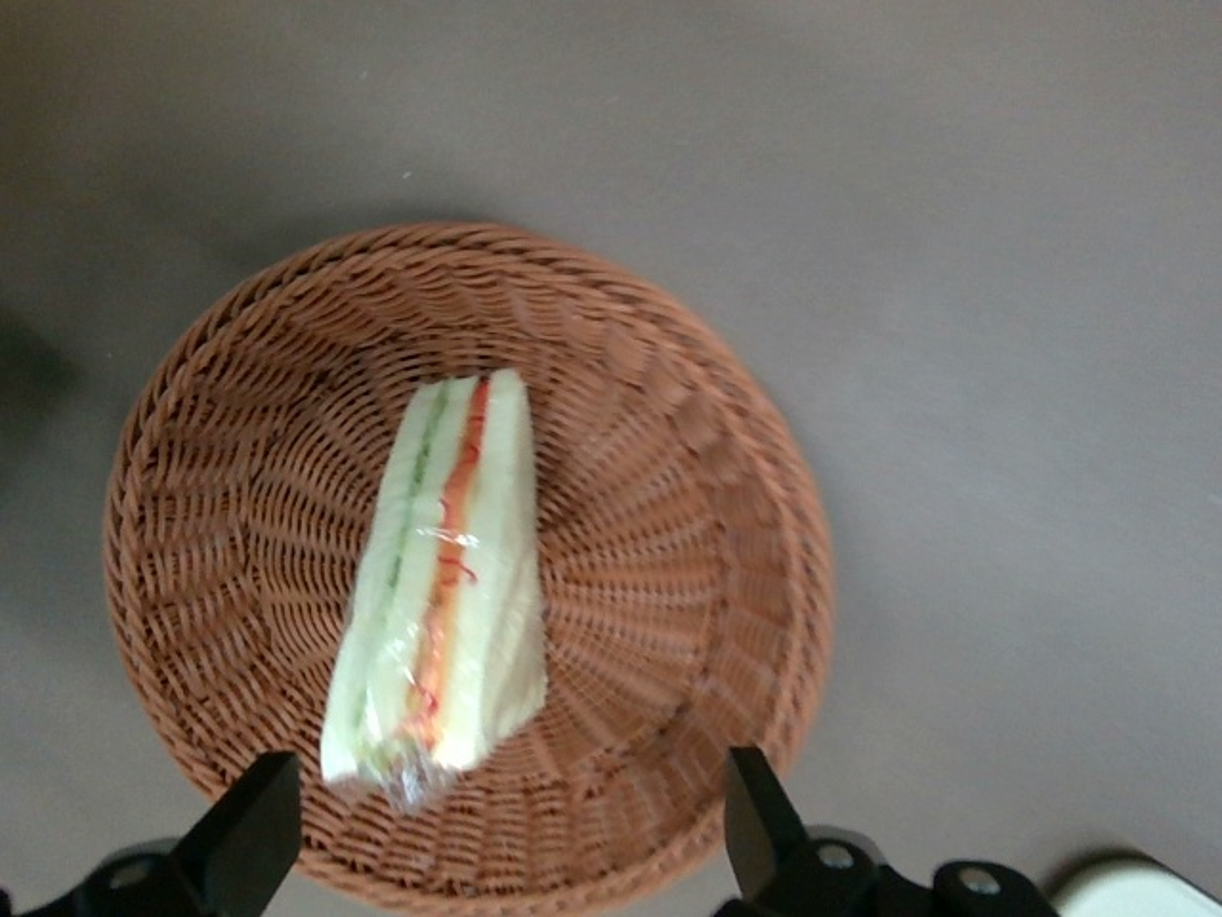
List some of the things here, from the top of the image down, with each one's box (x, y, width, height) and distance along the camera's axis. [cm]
brown wicker basket: [105, 224, 727, 693], 32.3 cm
wrapped sandwich: [321, 371, 225, 437], 23.5 cm

